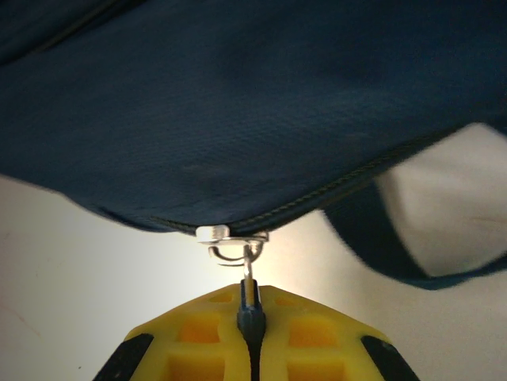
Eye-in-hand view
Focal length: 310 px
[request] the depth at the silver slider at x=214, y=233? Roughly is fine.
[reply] 3 in
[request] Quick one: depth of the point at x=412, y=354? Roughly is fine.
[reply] 4 in
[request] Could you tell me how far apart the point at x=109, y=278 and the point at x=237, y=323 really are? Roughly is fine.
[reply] 6 in
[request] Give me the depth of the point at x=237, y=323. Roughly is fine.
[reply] 3 in
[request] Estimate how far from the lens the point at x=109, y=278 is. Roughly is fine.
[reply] 7 in
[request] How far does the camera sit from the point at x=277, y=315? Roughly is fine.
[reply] 3 in
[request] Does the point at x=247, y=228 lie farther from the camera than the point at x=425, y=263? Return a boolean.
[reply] false
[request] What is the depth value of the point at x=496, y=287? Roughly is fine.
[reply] 4 in
